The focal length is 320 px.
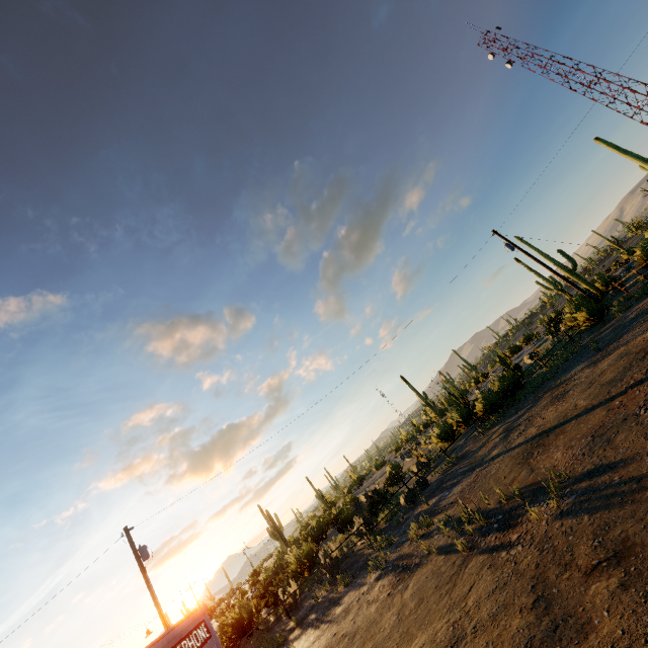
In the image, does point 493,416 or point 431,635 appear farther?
point 493,416

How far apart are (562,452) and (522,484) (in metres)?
1.22

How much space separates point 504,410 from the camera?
60.5 ft

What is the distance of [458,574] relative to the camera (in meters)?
6.64

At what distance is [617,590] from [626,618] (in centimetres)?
41

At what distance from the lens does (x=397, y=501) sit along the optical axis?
17625mm

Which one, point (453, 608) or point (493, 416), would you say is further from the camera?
point (493, 416)

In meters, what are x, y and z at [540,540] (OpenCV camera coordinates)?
(3.62, 3.62, 5.43)

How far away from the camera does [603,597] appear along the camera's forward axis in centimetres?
363

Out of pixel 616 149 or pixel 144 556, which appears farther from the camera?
pixel 616 149

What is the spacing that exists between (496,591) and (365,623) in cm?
466

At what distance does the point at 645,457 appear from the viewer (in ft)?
17.0

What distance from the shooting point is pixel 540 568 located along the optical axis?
4863 mm

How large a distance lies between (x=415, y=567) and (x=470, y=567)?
2.88 m

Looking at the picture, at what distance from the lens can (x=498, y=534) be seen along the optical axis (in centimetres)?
679

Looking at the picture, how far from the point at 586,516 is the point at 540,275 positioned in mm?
42408

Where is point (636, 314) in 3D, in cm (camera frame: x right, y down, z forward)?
(1369, -42, 1420)

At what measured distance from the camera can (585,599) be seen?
3.81m

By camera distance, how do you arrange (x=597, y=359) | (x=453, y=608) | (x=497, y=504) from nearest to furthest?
(x=453, y=608) → (x=497, y=504) → (x=597, y=359)

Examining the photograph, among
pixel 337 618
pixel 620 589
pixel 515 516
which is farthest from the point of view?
pixel 337 618

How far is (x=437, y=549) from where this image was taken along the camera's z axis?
28.2ft

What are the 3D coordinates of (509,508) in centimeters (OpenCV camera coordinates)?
(420, 417, 732)

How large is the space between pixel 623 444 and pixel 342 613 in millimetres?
9186
